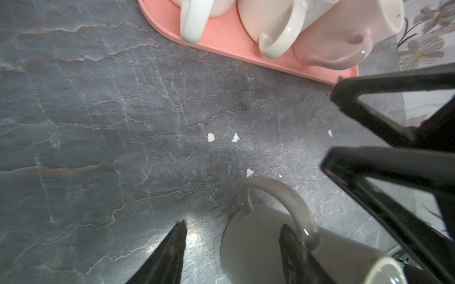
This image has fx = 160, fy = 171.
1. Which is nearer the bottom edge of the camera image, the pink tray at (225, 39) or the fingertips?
The fingertips are nearer the bottom of the camera image than the pink tray at (225, 39).
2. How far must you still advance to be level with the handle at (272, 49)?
About 4.6 inches along the axis.
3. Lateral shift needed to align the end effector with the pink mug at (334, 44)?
About 4.9 inches right, I think.
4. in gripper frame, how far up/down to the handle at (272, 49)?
Move the gripper 3.6 inches up.
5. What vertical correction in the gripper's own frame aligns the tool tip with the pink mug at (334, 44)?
The gripper should go 3.9 inches up.
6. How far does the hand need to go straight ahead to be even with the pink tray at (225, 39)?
Estimated 5.7 inches.
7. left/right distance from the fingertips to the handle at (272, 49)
That's 1.6 inches right.
